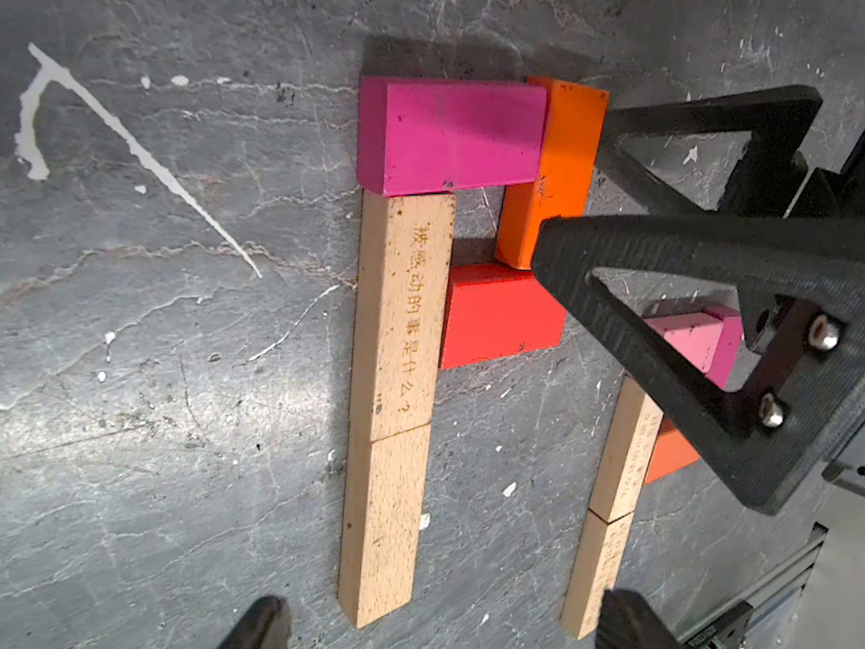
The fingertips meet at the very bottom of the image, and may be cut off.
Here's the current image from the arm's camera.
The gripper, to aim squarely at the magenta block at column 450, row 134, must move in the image up.
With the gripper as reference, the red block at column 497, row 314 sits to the right.
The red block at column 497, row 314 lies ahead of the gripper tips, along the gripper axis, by 122mm.
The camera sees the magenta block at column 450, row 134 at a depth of 172mm.
